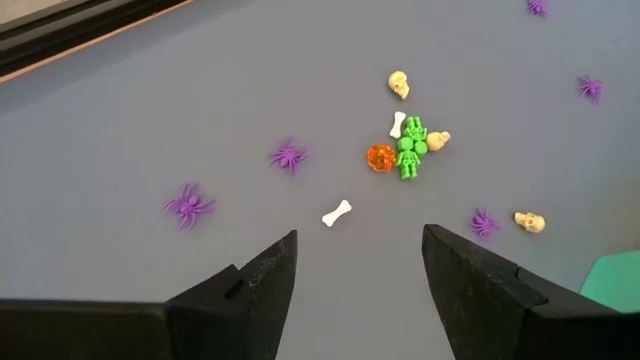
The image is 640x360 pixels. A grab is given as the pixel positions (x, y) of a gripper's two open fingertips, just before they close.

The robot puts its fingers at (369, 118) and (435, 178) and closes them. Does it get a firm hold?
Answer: Yes

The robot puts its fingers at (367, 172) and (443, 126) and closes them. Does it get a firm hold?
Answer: No

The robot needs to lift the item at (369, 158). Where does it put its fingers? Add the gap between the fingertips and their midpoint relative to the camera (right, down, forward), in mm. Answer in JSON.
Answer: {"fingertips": [[364, 120], [449, 176]], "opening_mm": 88, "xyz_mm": [73, -30, 278]}

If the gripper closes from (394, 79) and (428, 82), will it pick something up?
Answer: No

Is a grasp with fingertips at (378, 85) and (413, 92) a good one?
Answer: Yes

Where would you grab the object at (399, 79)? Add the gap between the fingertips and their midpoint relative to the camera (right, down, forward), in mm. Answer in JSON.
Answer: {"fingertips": [[382, 92], [410, 80]], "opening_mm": 33, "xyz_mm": [67, -88, 293]}

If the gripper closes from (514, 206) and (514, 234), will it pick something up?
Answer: No

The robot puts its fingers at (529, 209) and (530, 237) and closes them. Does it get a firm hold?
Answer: Yes

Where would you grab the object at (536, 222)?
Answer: [[525, 203], [527, 242]]

